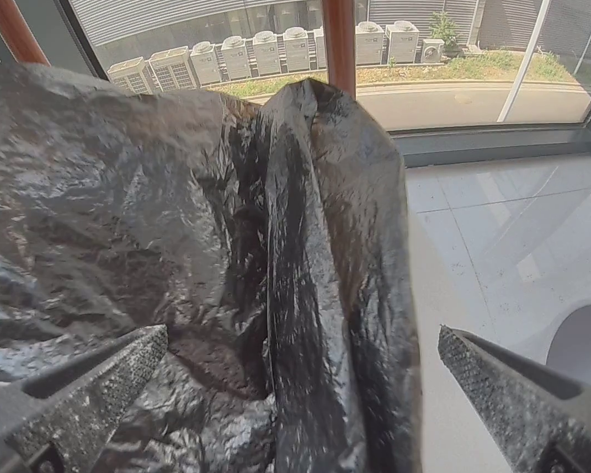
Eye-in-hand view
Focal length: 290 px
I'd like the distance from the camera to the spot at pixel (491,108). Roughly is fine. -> around 0.65 m
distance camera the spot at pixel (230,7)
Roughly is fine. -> around 0.44 m
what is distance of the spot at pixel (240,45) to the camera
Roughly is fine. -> around 0.51 m
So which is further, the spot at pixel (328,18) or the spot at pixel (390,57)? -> the spot at pixel (390,57)
